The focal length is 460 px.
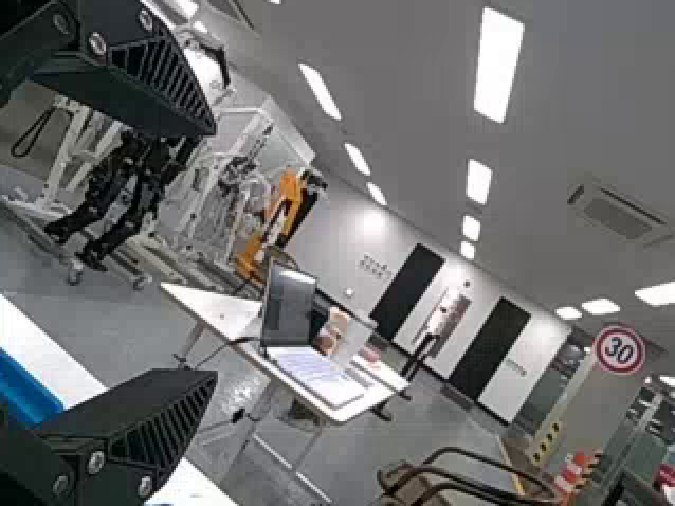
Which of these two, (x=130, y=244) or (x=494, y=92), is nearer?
(x=494, y=92)

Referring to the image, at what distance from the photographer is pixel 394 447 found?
3.787 meters

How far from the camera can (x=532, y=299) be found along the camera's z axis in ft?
28.435

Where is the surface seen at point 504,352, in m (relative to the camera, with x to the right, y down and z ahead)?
(3.192, 1.897, 8.499)

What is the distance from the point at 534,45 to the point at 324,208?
20.101 feet

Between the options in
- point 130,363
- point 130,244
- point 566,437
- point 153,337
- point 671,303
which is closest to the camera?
point 130,363

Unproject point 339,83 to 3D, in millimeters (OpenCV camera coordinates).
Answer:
(36, -1965, 5322)

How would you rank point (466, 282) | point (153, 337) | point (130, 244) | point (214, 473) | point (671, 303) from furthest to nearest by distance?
1. point (466, 282)
2. point (671, 303)
3. point (130, 244)
4. point (153, 337)
5. point (214, 473)

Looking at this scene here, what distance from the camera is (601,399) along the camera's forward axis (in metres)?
6.932

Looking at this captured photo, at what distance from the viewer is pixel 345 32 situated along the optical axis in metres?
4.142

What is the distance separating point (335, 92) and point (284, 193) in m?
1.720

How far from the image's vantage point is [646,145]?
112.21 inches

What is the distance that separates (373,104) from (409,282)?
165.05 inches

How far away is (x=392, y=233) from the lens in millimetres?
8739

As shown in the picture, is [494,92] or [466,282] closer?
[494,92]

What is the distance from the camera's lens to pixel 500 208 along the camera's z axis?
5.677 meters

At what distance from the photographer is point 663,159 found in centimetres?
286.3

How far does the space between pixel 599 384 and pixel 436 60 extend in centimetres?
605.7

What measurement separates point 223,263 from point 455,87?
3483 millimetres

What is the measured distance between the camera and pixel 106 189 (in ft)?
10.317

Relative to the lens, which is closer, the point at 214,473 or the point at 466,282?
the point at 214,473

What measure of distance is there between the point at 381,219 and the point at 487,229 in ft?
8.042

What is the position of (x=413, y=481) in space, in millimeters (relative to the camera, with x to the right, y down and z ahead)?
(279, 831, 1649)
